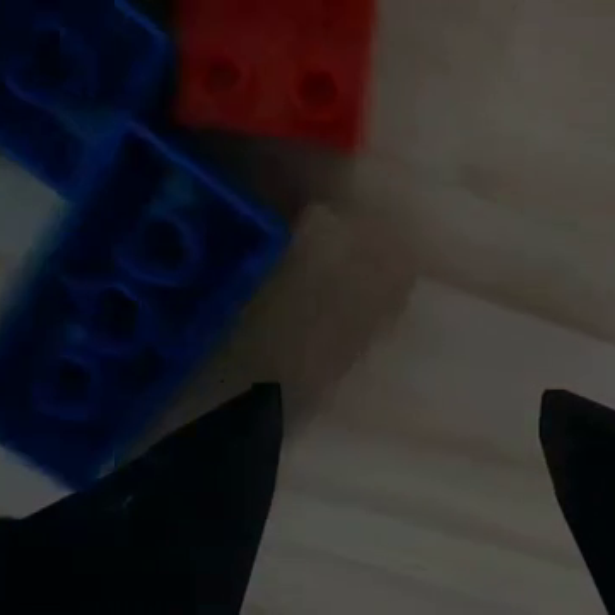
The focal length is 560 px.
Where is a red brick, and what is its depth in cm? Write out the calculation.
Location: (279, 69)
Edge pixels: (178, 76), (369, 76)
Apparent size = 369 - 178 = 191 px
Real size ≈ 3.1 cm
Distance from the camera = focal length * real size / apparent size = 560 * 3.1 / 191 = 9.1 cm
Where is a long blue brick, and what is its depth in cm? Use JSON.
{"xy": [106, 308], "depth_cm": 9.7}
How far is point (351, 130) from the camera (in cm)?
9.4
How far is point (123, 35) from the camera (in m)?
0.087
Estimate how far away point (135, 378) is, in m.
0.100
